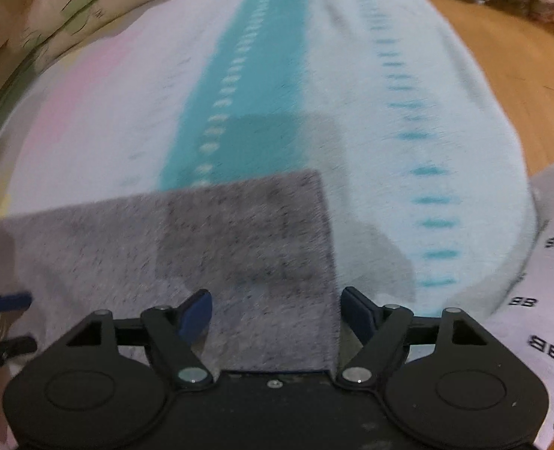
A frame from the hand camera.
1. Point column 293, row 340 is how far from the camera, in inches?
around 4.9 in
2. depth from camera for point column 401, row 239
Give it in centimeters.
around 14.3 cm
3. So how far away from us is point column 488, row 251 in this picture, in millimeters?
around 129 mm
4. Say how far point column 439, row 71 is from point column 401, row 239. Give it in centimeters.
around 15.8 cm
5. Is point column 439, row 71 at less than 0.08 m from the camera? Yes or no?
no
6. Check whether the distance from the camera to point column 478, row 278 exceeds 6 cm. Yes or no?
yes
